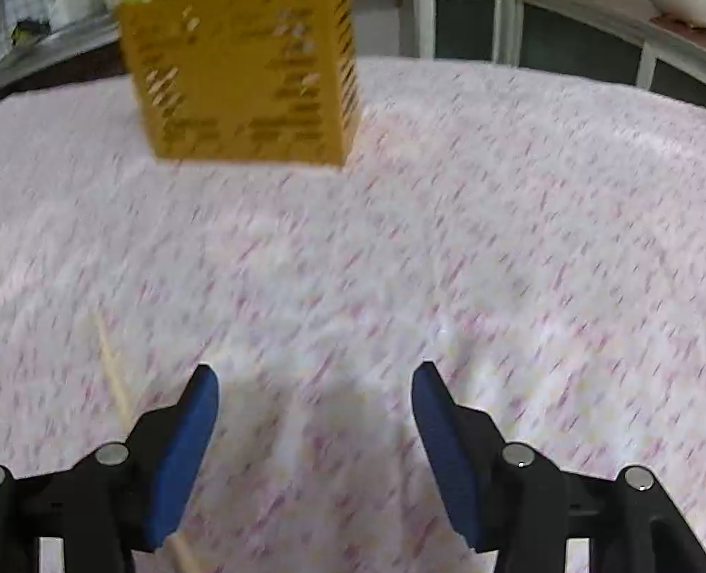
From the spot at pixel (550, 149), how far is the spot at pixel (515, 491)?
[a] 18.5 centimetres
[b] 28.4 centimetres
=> b
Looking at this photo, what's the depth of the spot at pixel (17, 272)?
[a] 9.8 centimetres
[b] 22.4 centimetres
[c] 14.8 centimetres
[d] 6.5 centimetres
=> b
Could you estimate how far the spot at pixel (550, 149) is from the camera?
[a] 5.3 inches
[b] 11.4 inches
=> b
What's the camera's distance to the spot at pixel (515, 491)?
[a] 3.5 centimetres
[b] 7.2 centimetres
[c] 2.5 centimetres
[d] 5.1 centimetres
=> b
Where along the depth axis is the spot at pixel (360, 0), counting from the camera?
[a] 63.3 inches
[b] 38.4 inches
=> b
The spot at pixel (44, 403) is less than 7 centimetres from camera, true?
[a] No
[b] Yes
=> a
